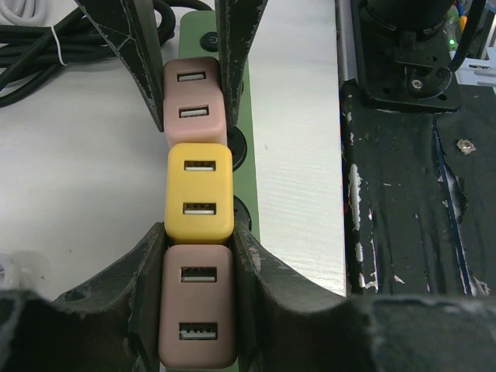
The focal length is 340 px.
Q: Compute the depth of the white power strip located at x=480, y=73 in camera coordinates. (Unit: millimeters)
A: Around 265 mm.
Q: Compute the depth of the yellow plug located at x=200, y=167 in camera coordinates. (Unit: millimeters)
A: Around 134 mm.
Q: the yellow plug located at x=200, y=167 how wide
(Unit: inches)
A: I'd put it at 1.0 in.
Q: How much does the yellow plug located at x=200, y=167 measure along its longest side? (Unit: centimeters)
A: 4.0 cm end to end.
